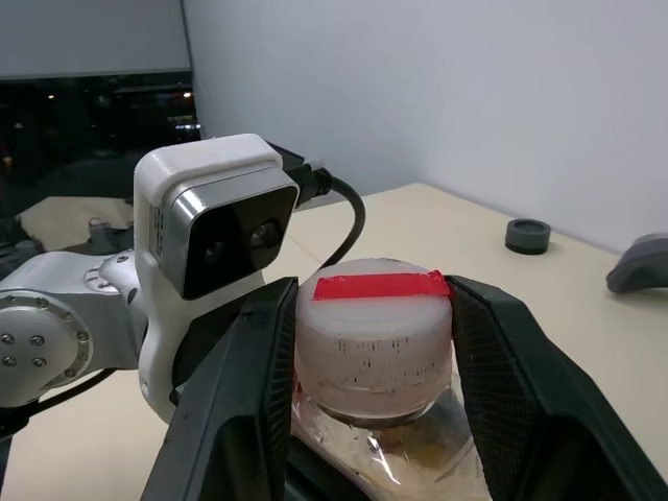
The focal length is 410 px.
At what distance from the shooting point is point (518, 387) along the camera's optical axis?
63 mm

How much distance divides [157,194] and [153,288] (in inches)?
1.46

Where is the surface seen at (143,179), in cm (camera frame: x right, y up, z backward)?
(-5.2, 2.0, -11.1)

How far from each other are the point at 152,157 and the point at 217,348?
2.62 inches

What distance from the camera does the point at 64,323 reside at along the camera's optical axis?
7.14 inches

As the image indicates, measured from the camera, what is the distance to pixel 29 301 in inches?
6.95

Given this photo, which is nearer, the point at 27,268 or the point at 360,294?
the point at 360,294

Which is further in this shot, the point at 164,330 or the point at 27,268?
the point at 27,268

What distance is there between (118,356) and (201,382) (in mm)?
158

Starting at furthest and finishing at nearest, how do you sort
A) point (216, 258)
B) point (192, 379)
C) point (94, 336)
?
point (94, 336), point (216, 258), point (192, 379)

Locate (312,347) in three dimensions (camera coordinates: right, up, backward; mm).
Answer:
(-5, -22, -93)

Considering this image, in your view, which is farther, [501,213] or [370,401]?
[501,213]

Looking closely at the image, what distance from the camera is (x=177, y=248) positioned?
112 millimetres

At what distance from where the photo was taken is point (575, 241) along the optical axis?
615 mm

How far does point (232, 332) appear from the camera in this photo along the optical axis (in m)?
0.07

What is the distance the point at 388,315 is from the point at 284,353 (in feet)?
0.09

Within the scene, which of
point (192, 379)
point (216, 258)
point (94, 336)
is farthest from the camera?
point (94, 336)

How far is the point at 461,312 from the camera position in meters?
0.09

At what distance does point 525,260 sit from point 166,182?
0.56m

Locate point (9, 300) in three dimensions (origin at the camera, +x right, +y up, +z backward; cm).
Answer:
(-14.2, -2.1, -17.6)

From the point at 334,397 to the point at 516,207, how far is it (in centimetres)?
69.8

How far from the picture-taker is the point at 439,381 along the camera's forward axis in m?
0.10

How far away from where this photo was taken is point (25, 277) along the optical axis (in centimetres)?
18.7
